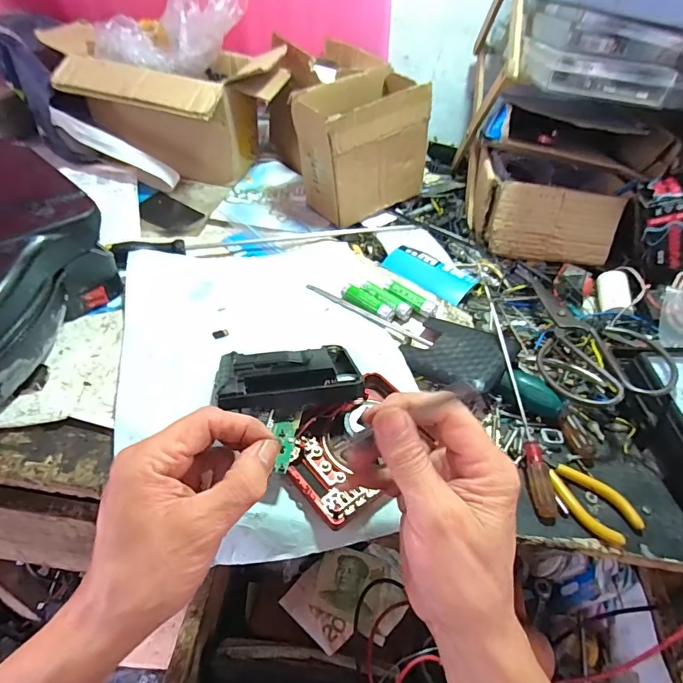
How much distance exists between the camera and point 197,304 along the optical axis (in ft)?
1.563

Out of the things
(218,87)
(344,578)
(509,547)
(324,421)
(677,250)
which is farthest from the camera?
(218,87)

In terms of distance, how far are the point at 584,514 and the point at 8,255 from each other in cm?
48.9

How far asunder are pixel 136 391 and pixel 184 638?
197 mm

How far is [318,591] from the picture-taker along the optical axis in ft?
1.326

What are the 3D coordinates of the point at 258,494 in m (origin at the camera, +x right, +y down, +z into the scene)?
(-0.045, 0.082, 0.244)

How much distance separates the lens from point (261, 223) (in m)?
0.597

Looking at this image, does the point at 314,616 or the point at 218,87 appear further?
the point at 218,87

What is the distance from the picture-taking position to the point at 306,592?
1.350ft

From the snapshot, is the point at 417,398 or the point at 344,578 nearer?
the point at 417,398

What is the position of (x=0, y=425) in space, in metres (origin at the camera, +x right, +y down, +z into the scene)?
(-0.276, 0.068, 0.366)

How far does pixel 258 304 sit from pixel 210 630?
1.010 ft

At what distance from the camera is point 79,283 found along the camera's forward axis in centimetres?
44.2

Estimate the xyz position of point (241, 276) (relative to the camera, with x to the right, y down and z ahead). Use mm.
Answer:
(-115, -75, 523)

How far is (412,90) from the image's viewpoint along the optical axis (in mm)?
527

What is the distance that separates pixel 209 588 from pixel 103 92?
0.577 m

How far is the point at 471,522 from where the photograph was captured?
0.742ft

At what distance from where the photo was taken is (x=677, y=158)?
21.61 inches

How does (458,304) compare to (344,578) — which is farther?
(458,304)

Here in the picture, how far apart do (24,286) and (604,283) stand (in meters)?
0.574

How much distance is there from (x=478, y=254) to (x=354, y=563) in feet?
1.273

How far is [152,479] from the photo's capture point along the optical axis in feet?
0.762

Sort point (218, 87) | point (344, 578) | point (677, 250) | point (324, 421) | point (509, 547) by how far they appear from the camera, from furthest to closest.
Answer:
point (218, 87) → point (677, 250) → point (344, 578) → point (324, 421) → point (509, 547)
